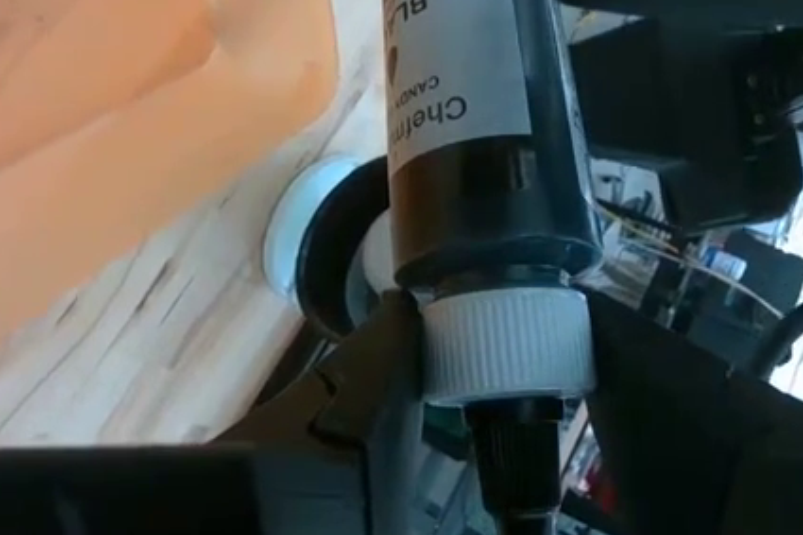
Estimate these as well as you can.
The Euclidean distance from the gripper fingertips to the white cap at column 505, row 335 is 1.7 cm.
